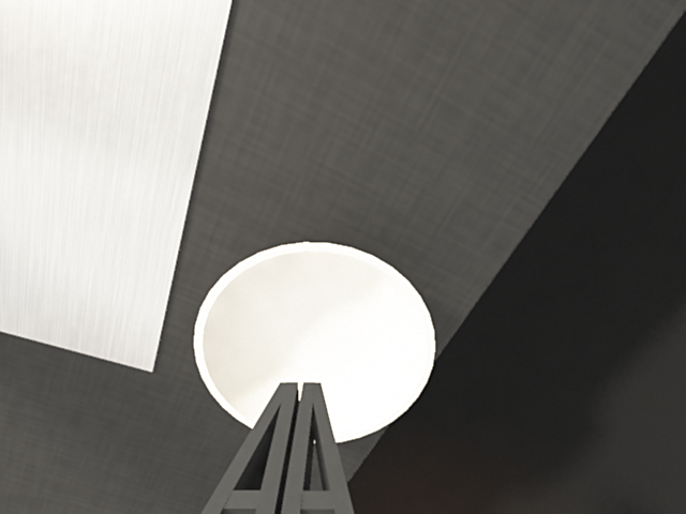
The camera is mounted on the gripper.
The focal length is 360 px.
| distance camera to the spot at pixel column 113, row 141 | 13.6 cm |
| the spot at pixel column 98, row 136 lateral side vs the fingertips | left |
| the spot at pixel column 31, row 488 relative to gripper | left by 16.9 cm / down by 13.6 cm / forward by 7.3 cm |
